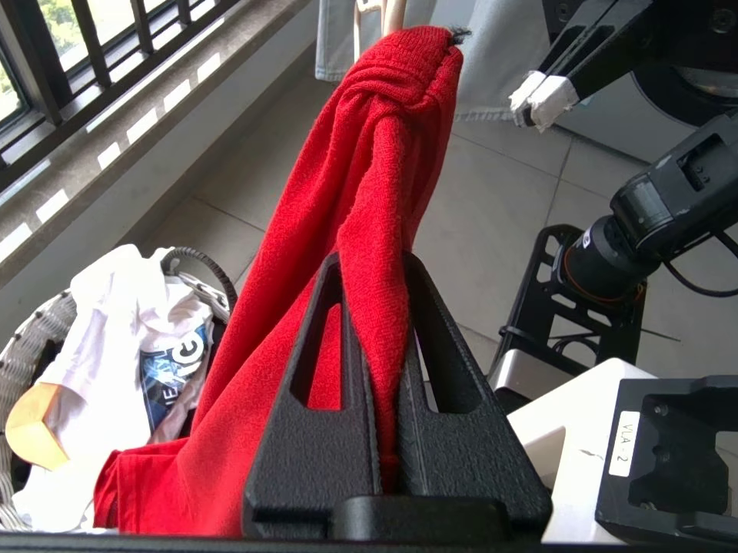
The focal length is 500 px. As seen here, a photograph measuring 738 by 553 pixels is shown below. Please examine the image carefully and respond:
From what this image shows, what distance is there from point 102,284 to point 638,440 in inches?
25.26

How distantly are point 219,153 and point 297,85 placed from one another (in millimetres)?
390

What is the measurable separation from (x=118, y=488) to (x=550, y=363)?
1.638 ft

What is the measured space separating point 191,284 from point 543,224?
992 millimetres

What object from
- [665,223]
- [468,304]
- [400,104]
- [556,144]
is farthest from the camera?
[556,144]

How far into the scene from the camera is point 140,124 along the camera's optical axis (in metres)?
0.96

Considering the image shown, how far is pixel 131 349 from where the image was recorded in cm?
63.6

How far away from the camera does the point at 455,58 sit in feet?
0.38

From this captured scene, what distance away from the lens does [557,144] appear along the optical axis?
61.50 inches

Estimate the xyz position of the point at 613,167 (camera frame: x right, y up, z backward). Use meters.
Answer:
(0.717, 0.324, -1.545)

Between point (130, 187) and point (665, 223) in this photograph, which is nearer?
point (665, 223)

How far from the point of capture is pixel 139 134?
3.087 ft

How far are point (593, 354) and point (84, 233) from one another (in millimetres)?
874

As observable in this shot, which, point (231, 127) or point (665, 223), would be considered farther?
point (231, 127)

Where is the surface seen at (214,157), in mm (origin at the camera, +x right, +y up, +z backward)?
(-402, 309, -1263)

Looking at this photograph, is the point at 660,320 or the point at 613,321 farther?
the point at 660,320

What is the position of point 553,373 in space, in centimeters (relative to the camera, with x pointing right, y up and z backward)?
(20.4, -10.9, -57.4)

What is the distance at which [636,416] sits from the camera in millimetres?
299

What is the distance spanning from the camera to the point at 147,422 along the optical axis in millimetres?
586

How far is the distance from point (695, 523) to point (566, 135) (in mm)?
1529

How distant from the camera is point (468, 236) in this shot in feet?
4.28

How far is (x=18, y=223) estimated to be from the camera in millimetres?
784

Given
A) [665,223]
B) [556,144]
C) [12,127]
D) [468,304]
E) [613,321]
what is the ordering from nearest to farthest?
[665,223] < [613,321] < [12,127] < [468,304] < [556,144]
